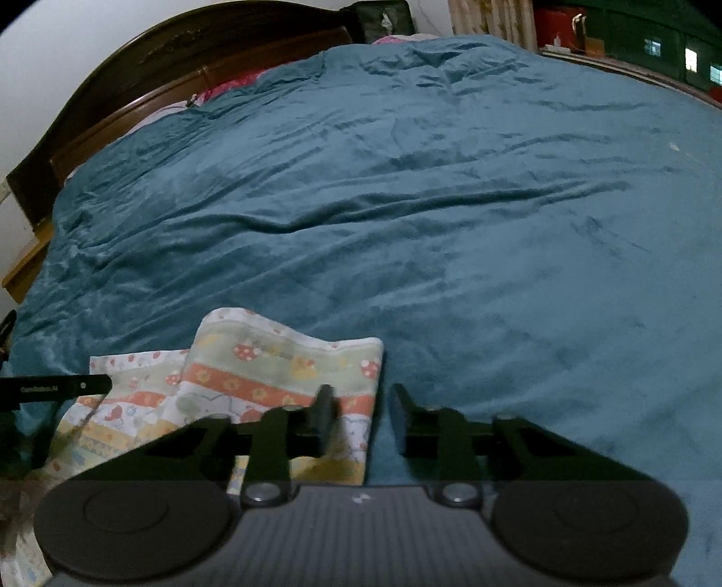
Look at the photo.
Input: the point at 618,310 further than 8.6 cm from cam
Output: Yes.
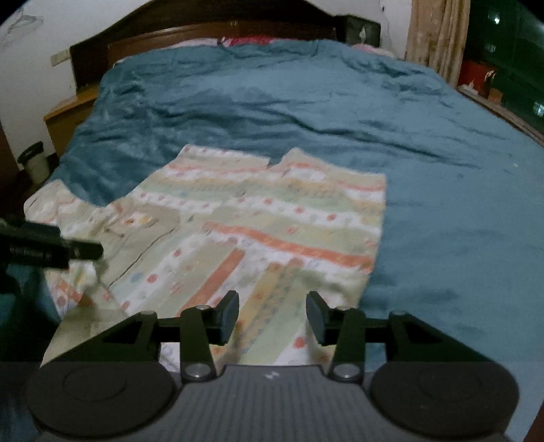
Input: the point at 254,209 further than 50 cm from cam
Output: No.
